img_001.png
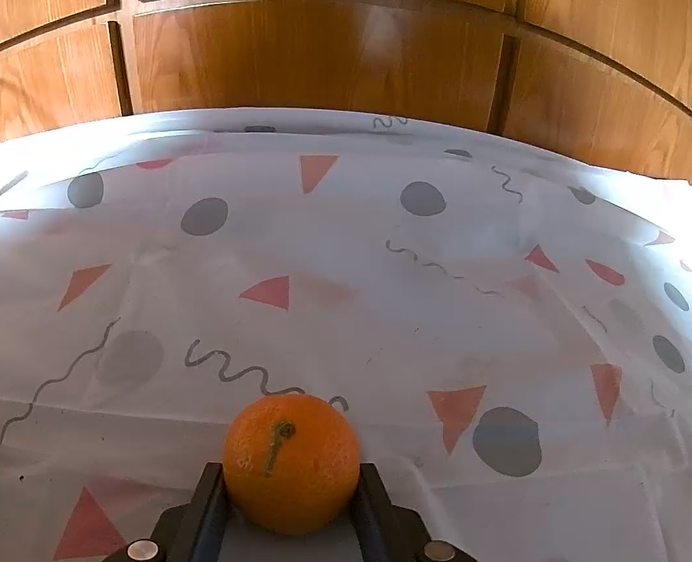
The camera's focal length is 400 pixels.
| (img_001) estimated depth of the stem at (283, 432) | 9.7 centimeters |
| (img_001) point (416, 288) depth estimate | 20.1 centimeters |
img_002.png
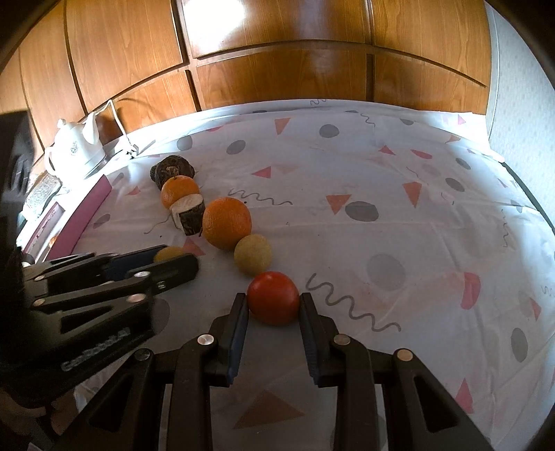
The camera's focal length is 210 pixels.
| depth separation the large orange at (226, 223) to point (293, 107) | 23.0 centimeters |
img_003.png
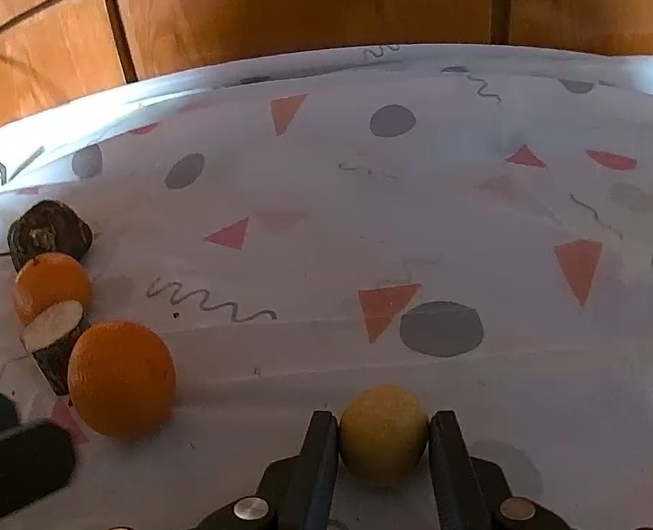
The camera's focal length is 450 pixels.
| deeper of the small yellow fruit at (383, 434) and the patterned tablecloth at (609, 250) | the patterned tablecloth |
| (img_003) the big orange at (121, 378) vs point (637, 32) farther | point (637, 32) |
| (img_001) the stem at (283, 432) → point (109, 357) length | 9.4 centimeters |
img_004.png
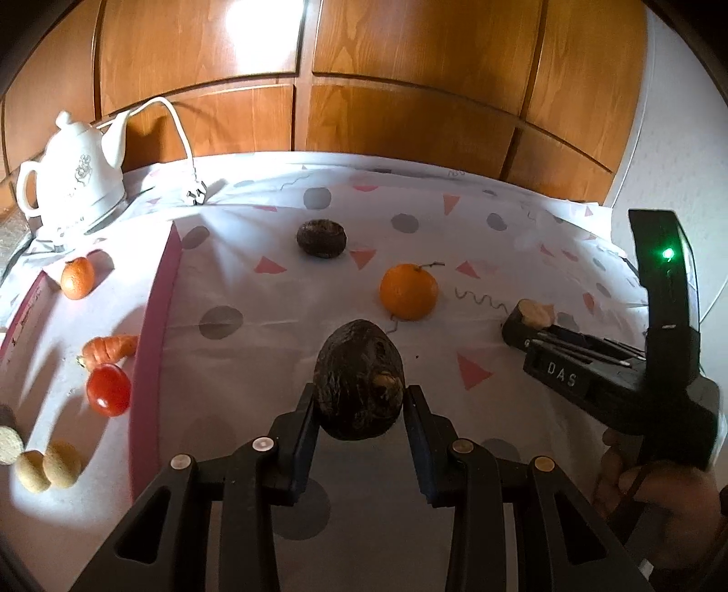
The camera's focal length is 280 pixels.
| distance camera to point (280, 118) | 33.5 centimeters |
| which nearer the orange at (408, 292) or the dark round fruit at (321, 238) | the orange |
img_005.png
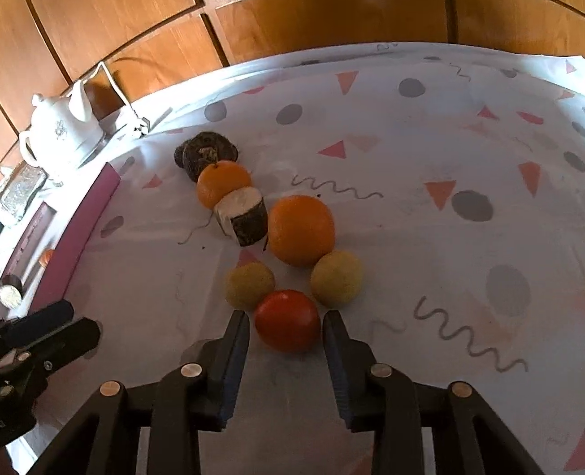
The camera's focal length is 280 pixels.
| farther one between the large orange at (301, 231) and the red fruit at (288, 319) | the large orange |
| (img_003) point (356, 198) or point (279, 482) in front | point (279, 482) |
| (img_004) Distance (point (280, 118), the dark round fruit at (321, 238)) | 28.2 centimeters |
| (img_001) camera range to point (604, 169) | 37.3 centimeters |
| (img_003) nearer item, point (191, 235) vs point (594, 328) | point (594, 328) |
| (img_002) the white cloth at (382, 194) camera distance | 18.8 centimeters |
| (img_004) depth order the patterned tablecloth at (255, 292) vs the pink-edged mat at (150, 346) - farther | the patterned tablecloth |
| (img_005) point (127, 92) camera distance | 43.8 centimeters |
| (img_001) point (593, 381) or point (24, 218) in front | point (593, 381) |
